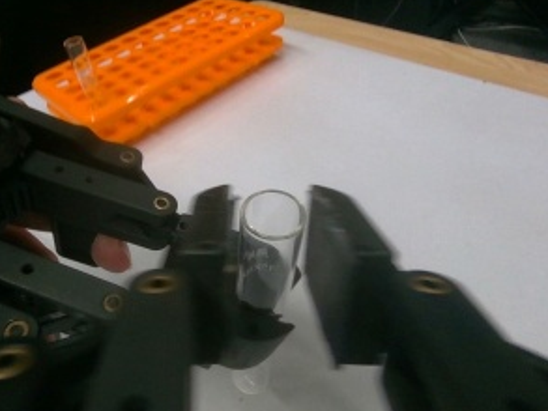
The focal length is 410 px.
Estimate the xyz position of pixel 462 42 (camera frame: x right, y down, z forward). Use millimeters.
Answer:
(759, -665, 1724)

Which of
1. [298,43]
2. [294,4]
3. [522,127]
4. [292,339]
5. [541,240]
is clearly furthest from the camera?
[294,4]

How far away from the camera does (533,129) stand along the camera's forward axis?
335 mm

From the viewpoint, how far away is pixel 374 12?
1.489 meters

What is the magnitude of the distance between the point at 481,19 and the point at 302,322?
79.71 inches

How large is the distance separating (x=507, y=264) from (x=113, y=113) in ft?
0.986

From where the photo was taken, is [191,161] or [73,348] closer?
[73,348]

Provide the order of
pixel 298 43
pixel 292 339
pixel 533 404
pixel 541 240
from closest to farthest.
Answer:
pixel 533 404, pixel 292 339, pixel 541 240, pixel 298 43

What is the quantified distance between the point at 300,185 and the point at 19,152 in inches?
8.29

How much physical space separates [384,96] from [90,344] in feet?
1.206

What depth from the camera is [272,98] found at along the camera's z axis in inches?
15.69

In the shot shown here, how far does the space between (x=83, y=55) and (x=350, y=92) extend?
9.43 inches

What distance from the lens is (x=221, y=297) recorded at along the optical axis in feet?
0.254

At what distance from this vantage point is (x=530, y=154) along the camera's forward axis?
316 mm

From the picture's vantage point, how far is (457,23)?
5.745 feet

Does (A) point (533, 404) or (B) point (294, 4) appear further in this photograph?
(B) point (294, 4)

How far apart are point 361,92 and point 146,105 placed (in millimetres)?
202

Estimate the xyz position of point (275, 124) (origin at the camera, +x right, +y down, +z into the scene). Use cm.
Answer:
(0.1, -7.3, 36.7)

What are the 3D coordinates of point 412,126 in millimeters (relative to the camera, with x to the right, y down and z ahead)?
(113, -66, 350)

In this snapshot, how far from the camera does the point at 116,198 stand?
0.125 meters

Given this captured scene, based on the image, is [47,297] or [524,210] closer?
[47,297]

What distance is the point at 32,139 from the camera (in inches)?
5.31

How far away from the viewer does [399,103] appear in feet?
1.228
